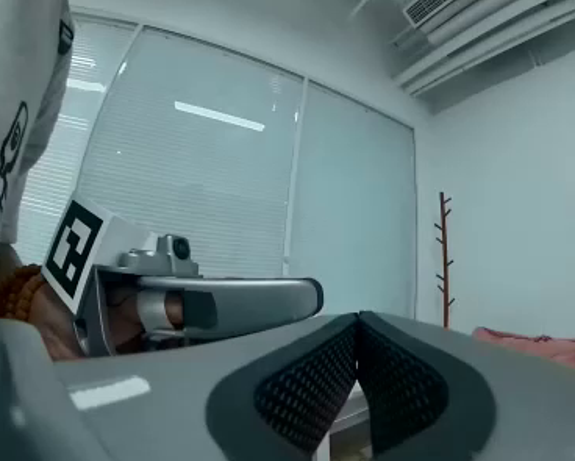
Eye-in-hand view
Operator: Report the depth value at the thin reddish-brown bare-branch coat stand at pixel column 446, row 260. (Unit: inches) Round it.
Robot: I'd say 58 inches.
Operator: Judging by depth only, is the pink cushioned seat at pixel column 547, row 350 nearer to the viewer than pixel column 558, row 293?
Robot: yes
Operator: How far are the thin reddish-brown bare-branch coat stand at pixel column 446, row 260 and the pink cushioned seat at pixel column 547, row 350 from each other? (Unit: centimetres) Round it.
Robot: They're about 101 centimetres apart.
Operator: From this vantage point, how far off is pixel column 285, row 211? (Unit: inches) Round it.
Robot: Somewhere near 51 inches.
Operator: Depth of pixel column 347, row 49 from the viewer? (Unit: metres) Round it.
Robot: The camera is 1.48 metres from pixel column 347, row 49.
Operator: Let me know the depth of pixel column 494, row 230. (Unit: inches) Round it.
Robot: Close to 48 inches.
